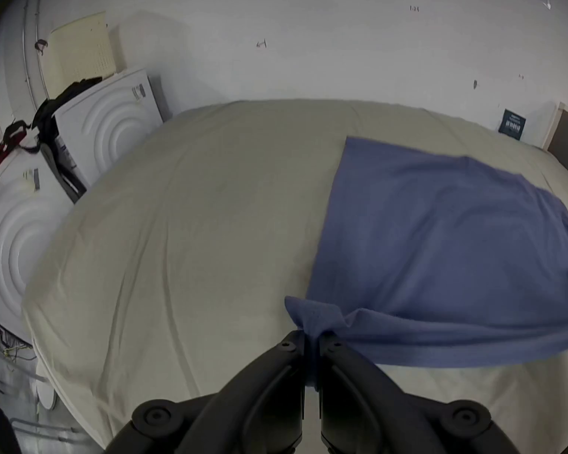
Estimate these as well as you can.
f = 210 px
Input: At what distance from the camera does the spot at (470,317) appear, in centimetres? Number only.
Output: 14.7
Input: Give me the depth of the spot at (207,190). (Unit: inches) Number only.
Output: 14.4
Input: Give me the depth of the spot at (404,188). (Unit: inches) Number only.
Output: 11.2
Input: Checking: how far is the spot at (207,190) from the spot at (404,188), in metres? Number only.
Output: 0.332
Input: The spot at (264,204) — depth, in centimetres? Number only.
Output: 31.9
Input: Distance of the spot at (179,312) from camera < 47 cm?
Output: yes
